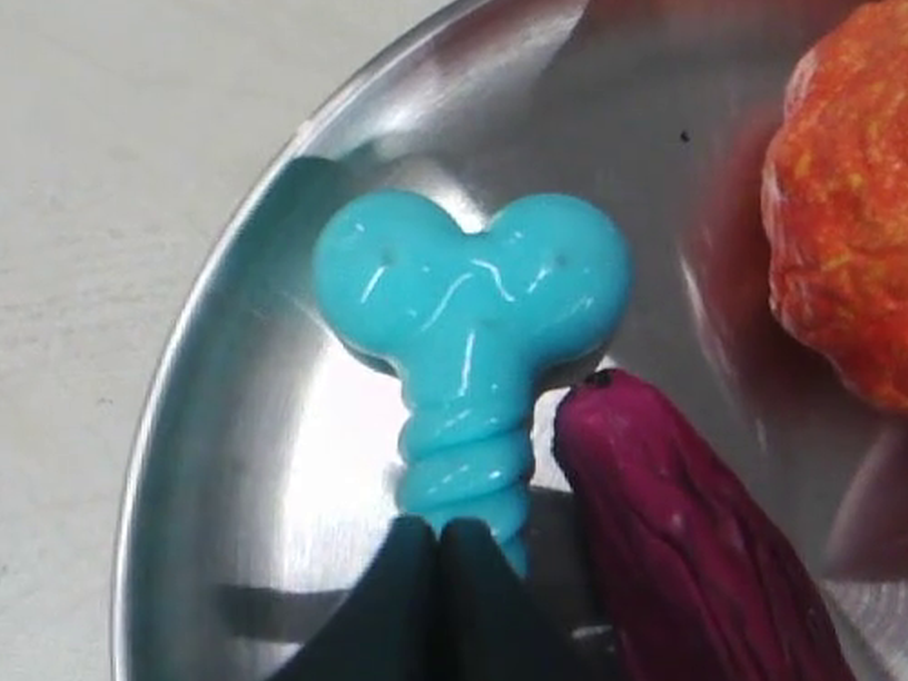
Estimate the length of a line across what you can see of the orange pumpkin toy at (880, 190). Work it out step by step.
Actual size: about 6.9 cm
Edges: (880, 2), (880, 405)
Size in pixels = 405 - 2 = 403 px
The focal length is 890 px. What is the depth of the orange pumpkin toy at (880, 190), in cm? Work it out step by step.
Distance from the camera = focal length * actual size / size in pixels = 890 * 6.9 / 403 = 15.2 cm
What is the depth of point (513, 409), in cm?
15.8
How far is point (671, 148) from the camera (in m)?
0.185
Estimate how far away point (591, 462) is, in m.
0.151
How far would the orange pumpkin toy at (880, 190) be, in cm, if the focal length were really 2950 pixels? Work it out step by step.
Distance from the camera = focal length * actual size / size in pixels = 2950 * 6.9 / 403 = 50.5 cm
